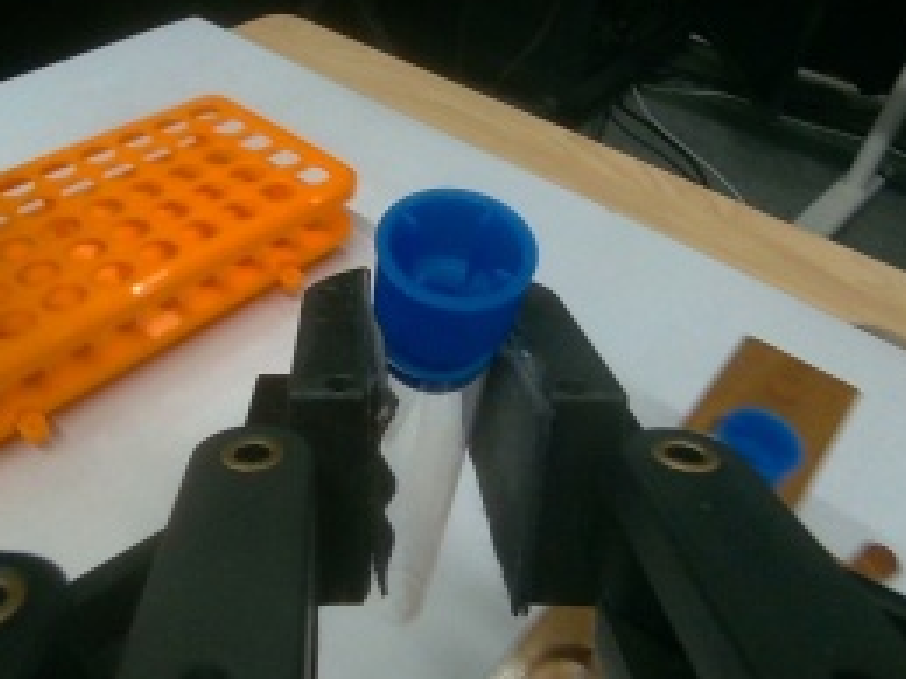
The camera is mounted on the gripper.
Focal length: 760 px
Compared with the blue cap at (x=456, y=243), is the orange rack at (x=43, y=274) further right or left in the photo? left
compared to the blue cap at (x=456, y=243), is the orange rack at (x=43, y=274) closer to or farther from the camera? farther
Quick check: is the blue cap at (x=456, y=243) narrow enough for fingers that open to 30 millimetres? Yes
